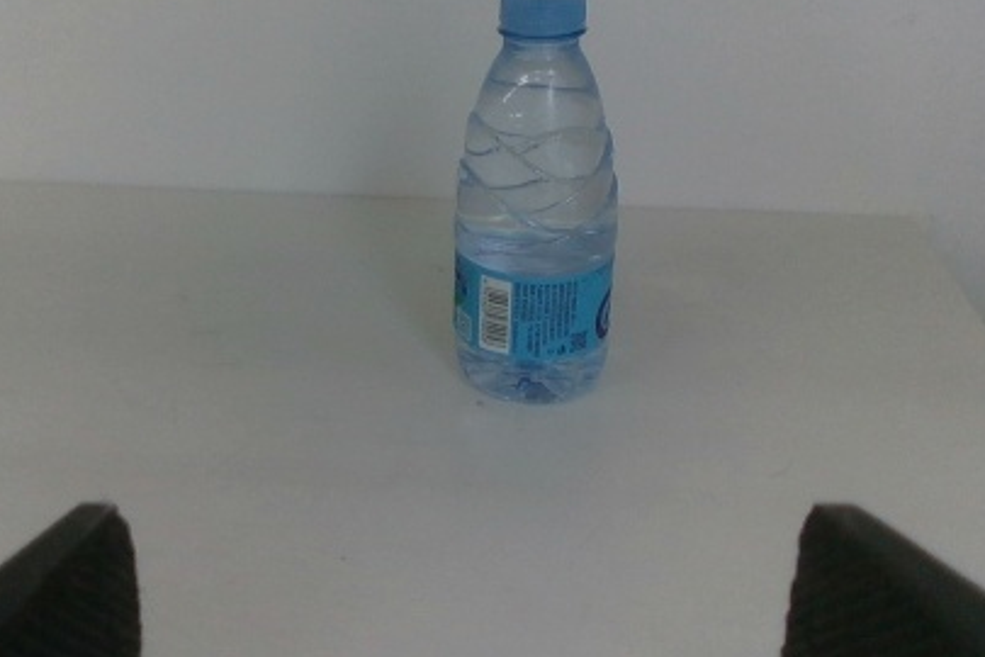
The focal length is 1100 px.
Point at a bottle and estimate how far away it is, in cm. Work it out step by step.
Pixel: (538, 181)
Opposite edges: (458, 192), (616, 192)
Apparent size = 616 - 458 = 158 px
Real size ≈ 6.1 cm
Depth = focal length * real size / apparent size = 1100 * 6.1 / 158 = 42.5 cm
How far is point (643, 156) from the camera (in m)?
0.630
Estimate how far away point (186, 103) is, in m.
0.649
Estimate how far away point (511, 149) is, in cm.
40.8
